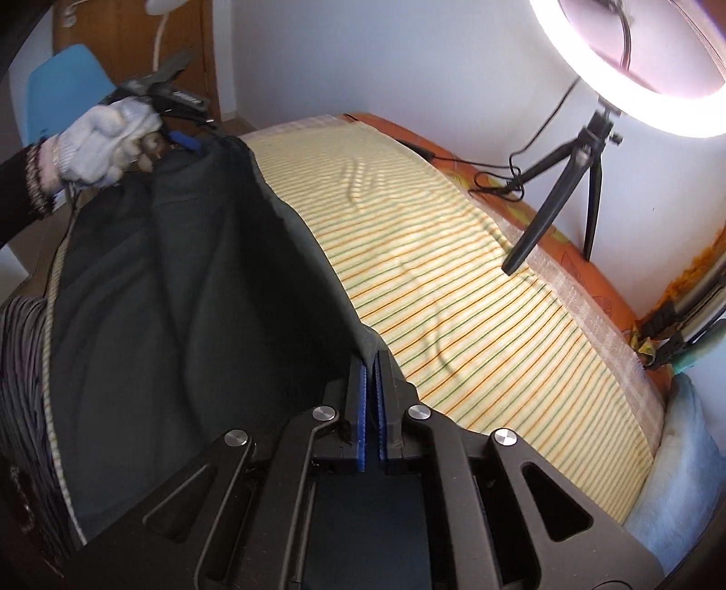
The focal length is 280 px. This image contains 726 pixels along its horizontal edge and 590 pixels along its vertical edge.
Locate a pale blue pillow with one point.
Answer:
[681, 477]

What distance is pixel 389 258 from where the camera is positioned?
0.252 metres

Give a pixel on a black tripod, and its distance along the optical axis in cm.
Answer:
(563, 182), 21.9 cm

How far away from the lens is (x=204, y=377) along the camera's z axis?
0.152m

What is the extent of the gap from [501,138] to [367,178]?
0.216 metres

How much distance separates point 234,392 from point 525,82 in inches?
18.24

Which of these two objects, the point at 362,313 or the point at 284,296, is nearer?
the point at 284,296

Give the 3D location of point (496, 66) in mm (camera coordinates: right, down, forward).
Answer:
(183, -315, 276)

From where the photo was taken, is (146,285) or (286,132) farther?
(286,132)

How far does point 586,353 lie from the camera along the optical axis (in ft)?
0.695

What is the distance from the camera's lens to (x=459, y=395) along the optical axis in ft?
0.604

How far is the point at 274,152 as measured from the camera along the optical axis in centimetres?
36.0

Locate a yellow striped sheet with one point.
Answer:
(454, 282)

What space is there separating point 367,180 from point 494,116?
22.4 centimetres

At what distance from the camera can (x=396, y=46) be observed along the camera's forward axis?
0.377m

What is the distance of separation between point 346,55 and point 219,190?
18.88 inches

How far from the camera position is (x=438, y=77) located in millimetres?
360

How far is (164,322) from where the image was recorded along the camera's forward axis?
17.5 centimetres

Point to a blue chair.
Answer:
(59,91)

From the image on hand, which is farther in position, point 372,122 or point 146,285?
point 372,122

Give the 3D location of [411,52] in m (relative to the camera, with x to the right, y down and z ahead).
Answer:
(0.078, -0.412, 0.364)
